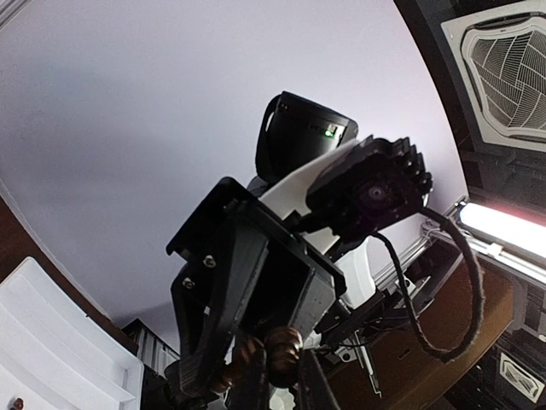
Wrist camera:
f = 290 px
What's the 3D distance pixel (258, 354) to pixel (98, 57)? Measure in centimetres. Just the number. 58.2
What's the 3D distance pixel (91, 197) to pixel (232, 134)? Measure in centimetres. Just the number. 30.5
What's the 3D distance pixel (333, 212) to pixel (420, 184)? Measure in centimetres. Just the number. 4.4
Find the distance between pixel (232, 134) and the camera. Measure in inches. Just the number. 21.0
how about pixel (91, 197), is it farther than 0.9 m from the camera nope
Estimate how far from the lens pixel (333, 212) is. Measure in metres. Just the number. 0.137
